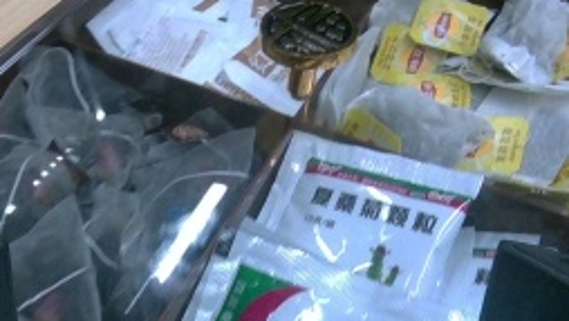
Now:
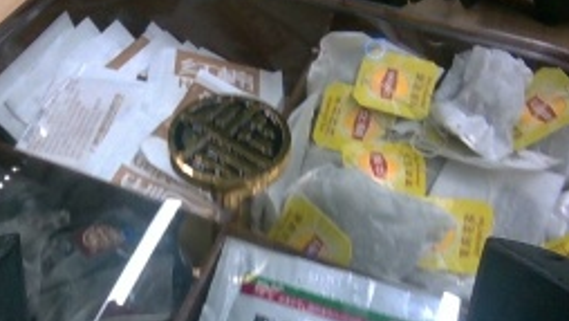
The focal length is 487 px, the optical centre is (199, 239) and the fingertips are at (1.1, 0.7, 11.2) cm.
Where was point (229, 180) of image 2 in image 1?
[308, 56]
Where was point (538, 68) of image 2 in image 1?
out of view
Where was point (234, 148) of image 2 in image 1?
[312, 35]
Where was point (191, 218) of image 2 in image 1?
[265, 116]
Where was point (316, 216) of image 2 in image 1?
[372, 123]
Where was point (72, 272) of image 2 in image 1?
[165, 153]
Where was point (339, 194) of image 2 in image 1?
[392, 105]
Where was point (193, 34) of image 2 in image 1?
out of view
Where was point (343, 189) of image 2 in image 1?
[397, 101]
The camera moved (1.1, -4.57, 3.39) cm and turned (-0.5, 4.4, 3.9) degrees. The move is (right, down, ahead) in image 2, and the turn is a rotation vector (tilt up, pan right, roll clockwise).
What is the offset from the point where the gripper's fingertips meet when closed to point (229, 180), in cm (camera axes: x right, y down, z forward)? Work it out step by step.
Match in image 1: (308, 56)
Lens distortion: small
Without the rotation = (308, 56) rotated by (0.5, -4.4, -3.9) degrees = (257, 48)
Disparity in y = 48 - 180 = -132 px
Pixels from centre = 48 - 239 = -191 px
Depth = (focal length * move down - pixels from centre * move ahead) / disparity = (487 * (-4.57) - (-191) * 3.39) / (-132) = (-2225.59 - (-647.49)) / (-132) = -1578.1 / (-132) = 12.0 cm
Right of the camera = (x - centre x) * depth / focal length = (229 - 199) * 12.0 / 487 = 0.7 cm
Down from the camera = (y - centre y) * depth / focal length = (180 - 239) * 12.0 / 487 = -1.5 cm
Offset = (right, down, depth) - fingertips = (0.7, -1.5, 12.0) - (1.1, 0.7, 11.2) = (-0.4, -2.2, 0.8) cm
Would closing now pinch that exact spot? maybe
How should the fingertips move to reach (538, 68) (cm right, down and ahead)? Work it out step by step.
Match in image 1: out of view, so can't triangulate
Estimated depth ≈ 18.7 cm
Right of the camera ≈ 13.2 cm
Down from the camera ≈ -6.6 cm
Offset = (right, down, depth) - fingertips = (13.2, -6.6, 18.7) - (1.1, 0.7, 11.2) = (12.1, -7.3, 7.5) cm
Would closing now pinch that exact spot? no
